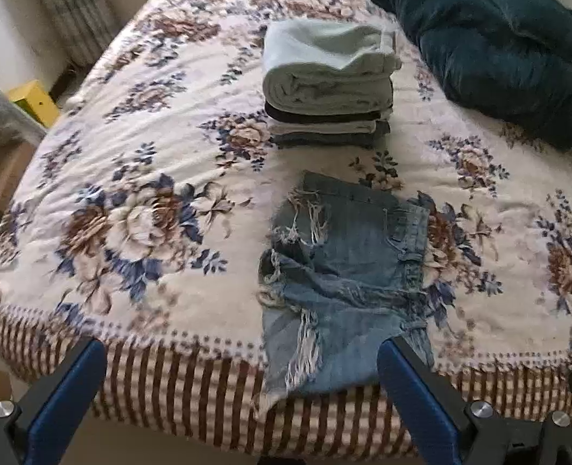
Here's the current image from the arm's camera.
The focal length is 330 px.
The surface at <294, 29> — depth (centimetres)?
64.9
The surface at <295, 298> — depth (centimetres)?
58.8
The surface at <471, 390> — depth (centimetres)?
51.9
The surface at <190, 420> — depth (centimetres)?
50.4
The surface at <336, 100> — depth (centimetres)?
65.1
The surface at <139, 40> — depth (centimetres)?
110.0
